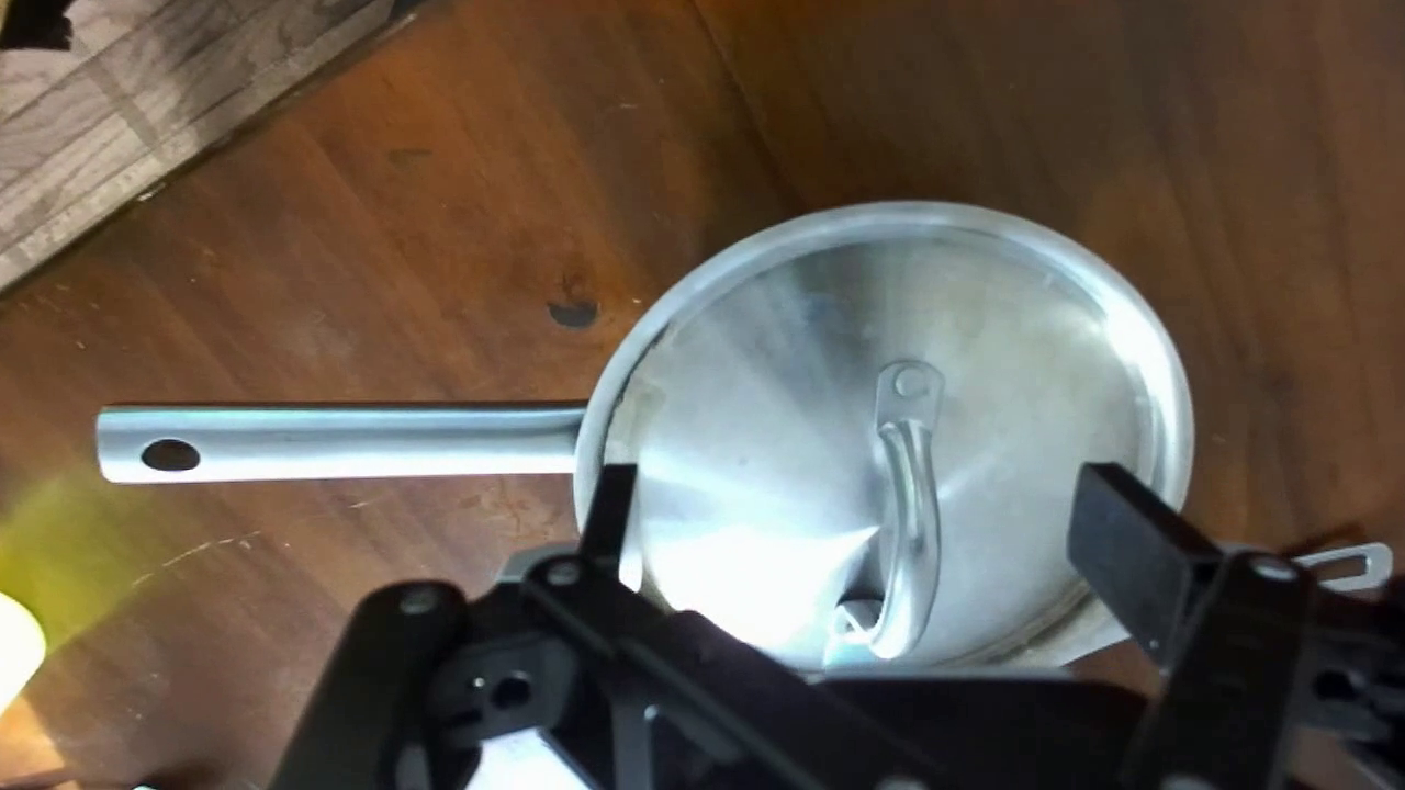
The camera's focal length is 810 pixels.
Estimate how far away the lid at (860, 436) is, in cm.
24.5
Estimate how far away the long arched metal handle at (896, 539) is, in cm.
23.0
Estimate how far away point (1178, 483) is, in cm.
24.8
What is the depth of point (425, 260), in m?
0.31
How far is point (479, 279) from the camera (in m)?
0.32
